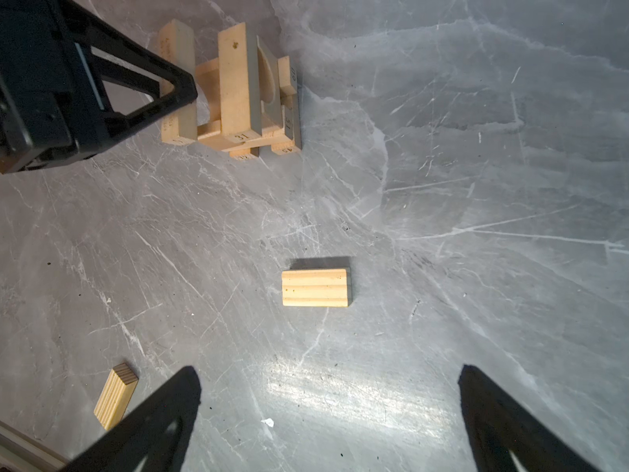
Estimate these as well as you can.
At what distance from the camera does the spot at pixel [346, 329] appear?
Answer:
22.8 cm
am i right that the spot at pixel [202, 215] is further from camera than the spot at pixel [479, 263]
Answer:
yes
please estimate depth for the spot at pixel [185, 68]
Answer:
19.0 cm
